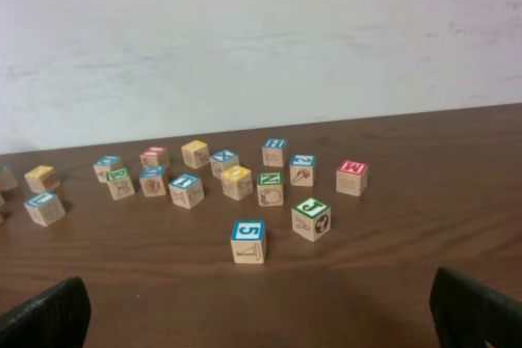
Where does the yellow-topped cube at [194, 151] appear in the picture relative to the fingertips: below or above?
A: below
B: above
B
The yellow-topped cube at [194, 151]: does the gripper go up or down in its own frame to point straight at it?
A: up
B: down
B
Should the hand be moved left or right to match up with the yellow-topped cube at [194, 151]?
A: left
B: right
A
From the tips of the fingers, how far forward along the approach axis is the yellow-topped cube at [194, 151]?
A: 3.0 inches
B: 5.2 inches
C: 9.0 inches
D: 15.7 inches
D
